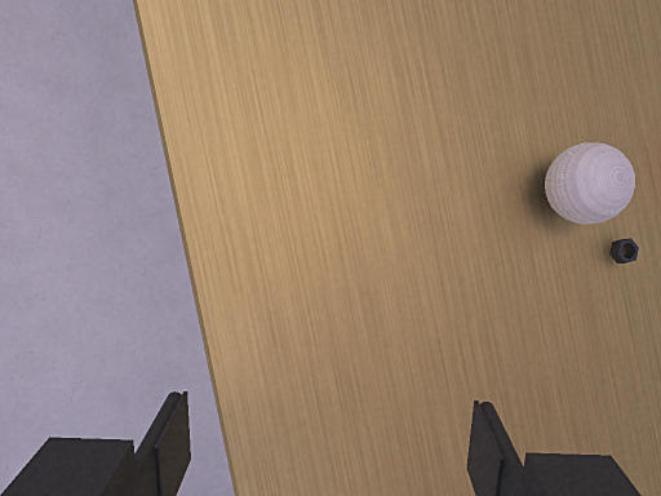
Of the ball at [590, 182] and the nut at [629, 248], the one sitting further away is the nut.
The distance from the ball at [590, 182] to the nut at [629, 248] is 7.3 centimetres.
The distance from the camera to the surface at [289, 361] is 26.0 centimetres.
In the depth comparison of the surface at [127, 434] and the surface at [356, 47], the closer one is the surface at [356, 47].
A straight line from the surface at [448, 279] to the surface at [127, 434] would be 93.1 centimetres long.
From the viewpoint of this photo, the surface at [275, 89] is 26.3 centimetres away.
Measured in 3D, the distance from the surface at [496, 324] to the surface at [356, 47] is 16.4 centimetres.
